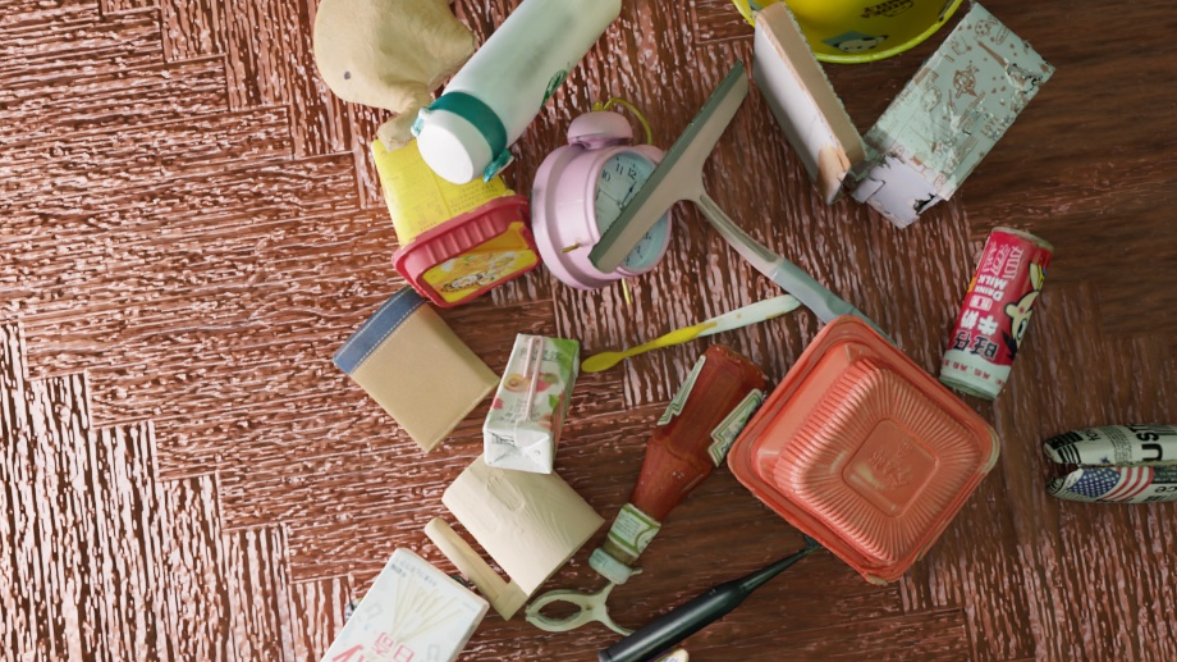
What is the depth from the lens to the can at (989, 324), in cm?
95.3
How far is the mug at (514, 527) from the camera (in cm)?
93.9
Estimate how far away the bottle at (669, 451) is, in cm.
94.0
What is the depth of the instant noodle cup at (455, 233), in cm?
94.2
